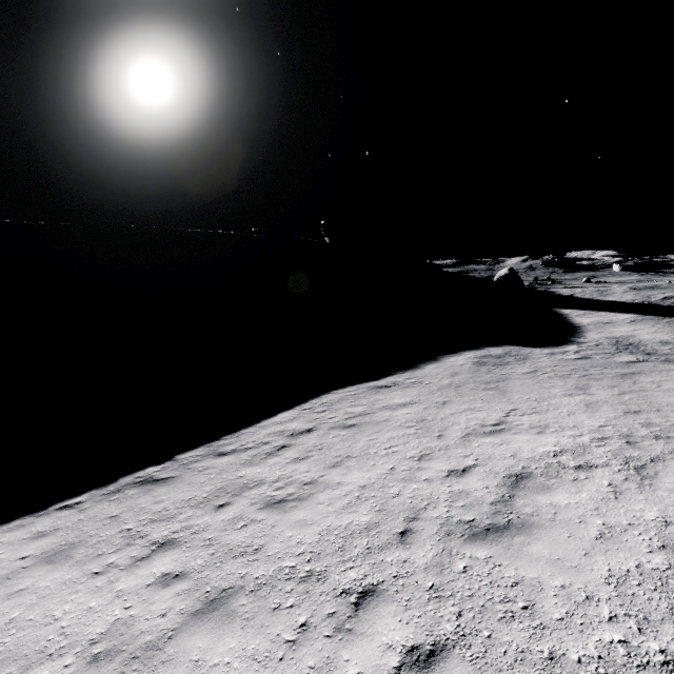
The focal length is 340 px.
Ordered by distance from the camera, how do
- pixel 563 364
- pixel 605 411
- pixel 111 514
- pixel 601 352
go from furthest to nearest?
pixel 601 352 → pixel 563 364 → pixel 605 411 → pixel 111 514

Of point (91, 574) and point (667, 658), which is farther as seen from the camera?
point (91, 574)

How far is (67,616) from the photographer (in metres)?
5.08

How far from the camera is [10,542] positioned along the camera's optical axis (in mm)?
7203

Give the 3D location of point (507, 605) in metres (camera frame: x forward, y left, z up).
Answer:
(4.16, -2.10, -3.31)

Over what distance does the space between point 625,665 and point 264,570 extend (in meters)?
4.53

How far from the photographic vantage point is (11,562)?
21.6 ft

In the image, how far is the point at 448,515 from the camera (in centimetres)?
603

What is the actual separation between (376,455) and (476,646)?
514 cm

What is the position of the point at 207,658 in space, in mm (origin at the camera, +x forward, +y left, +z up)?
(4086, 1564, -3901)

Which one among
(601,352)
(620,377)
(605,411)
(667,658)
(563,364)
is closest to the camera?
(667,658)

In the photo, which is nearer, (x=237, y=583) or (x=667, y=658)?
(x=667, y=658)

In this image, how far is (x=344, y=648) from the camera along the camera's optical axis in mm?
3949

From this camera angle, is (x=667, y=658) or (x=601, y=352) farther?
(x=601, y=352)

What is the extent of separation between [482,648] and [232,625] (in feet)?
10.3

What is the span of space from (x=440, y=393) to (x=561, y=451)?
17.8 feet

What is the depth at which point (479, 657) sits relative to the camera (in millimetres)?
3609

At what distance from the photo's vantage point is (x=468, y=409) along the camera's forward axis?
36.4 feet

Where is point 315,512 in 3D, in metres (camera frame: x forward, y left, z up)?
(6.75, 0.43, -3.51)

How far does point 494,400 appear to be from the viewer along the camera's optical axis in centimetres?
1157

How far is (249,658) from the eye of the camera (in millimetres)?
4004

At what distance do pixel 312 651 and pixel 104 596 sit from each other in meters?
3.71

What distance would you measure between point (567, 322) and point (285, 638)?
32.7 metres
